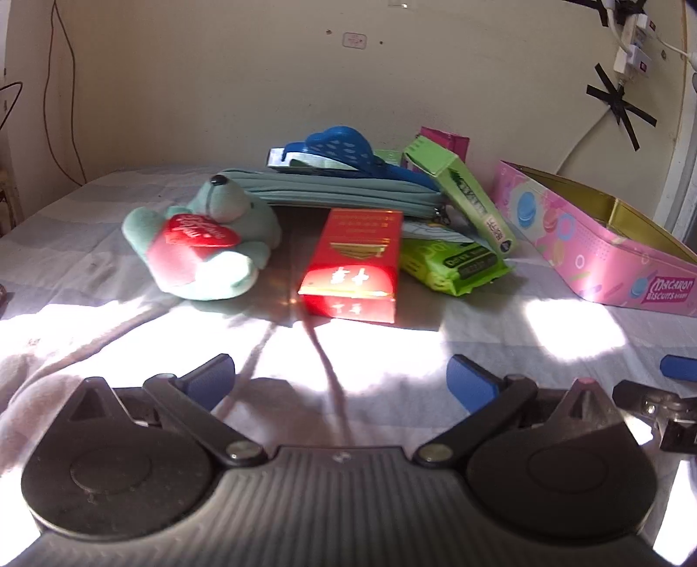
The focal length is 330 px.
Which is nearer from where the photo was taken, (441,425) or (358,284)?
(441,425)

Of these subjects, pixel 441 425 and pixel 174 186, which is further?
pixel 174 186

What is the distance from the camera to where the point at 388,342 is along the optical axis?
7.56 inches

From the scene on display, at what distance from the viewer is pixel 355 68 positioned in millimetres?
398

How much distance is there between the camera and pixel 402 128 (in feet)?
1.470

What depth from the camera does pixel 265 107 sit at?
435 mm

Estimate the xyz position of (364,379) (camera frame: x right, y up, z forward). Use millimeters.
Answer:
(13, -53, 167)

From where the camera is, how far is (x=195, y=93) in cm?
41.6

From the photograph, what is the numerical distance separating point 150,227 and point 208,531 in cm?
18.2

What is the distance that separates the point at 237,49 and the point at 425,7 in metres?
0.285

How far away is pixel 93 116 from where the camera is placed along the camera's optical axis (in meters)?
0.412

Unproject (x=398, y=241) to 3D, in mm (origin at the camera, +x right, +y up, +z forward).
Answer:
(38, 25, 206)

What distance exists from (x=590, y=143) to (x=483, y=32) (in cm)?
28.1

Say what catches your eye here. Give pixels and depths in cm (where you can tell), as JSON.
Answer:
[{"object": "open pink macaron tin", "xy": [587, 244], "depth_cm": 23.0}, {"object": "green packet", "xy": [453, 261], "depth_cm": 22.1}, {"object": "red heart", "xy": [201, 231], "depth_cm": 17.4}, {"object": "magenta box", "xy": [444, 142]}, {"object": "teal pouch", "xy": [348, 192], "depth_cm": 27.8}, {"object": "green carton", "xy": [461, 196], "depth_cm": 24.4}]

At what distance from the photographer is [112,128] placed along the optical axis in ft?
1.421

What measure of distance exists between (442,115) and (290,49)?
24.9cm

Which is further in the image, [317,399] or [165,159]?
[165,159]

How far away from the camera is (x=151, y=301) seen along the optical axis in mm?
198
